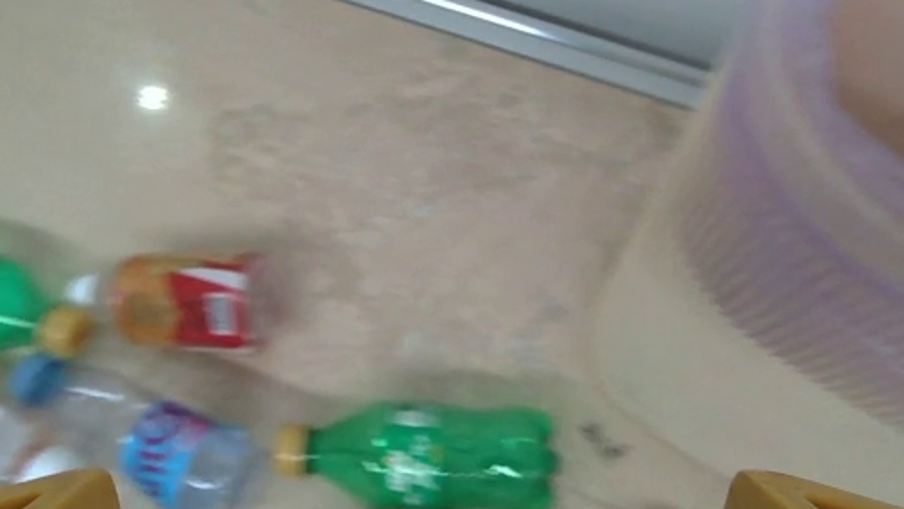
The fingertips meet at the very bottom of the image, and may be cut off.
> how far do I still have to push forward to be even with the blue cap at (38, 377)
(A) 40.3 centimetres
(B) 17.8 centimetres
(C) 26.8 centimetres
C
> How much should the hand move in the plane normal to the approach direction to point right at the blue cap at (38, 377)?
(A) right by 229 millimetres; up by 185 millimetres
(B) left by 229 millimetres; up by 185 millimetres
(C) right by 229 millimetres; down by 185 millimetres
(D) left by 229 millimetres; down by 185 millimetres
D
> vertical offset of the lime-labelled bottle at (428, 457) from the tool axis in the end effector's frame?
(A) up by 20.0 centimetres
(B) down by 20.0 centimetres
B
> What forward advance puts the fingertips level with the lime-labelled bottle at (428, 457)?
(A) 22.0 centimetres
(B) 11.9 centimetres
A
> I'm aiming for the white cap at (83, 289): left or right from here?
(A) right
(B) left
B
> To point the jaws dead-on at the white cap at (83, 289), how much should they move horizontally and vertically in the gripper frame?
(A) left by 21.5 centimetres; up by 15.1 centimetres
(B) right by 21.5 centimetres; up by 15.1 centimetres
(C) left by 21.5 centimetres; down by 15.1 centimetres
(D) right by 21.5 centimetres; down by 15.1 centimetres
C
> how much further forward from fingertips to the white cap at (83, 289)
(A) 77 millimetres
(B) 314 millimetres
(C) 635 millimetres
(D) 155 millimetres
B
